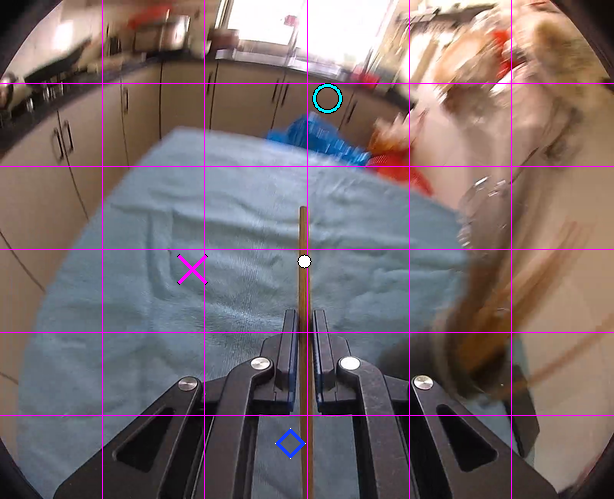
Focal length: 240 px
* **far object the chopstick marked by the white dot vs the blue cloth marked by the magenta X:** the blue cloth
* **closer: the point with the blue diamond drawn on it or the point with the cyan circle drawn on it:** the point with the blue diamond drawn on it
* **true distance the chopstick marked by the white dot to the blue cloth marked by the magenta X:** 0.128 m
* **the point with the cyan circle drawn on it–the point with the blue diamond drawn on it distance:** 1.323 m
